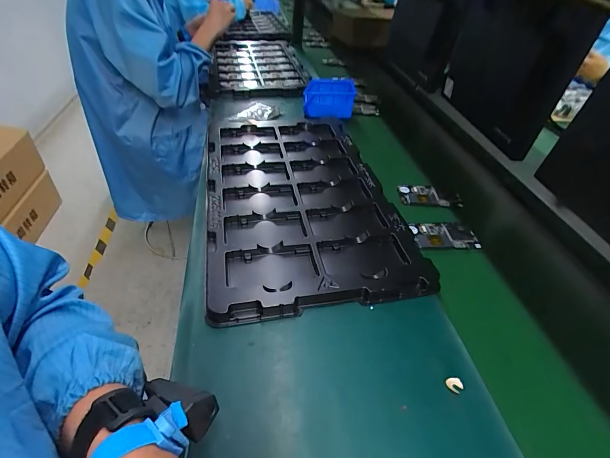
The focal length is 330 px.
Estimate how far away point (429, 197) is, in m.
0.664
